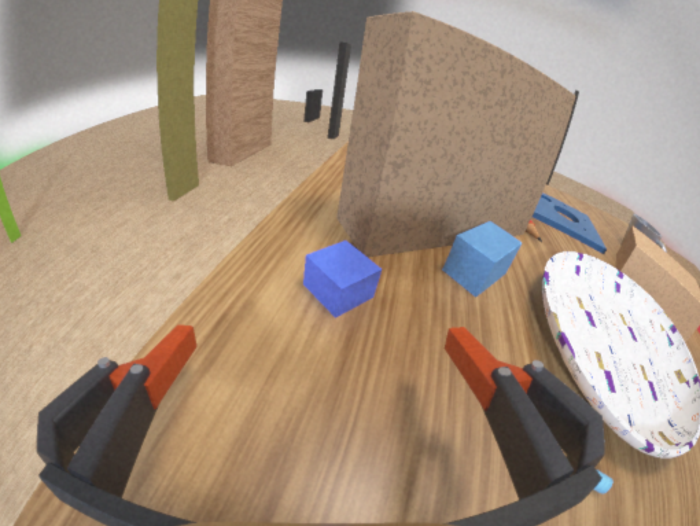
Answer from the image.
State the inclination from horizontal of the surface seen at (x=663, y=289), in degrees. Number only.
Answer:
90
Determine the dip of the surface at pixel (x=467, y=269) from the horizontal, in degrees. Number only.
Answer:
90
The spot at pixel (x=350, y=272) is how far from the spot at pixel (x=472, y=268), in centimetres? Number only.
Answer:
10
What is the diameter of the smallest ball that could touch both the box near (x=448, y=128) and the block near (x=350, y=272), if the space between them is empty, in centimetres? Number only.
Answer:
2
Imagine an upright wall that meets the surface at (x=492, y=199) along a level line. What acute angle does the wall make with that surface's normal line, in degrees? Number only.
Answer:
90
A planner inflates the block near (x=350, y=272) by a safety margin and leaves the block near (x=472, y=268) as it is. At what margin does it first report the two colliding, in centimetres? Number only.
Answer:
7
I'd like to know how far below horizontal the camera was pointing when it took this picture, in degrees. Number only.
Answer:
38
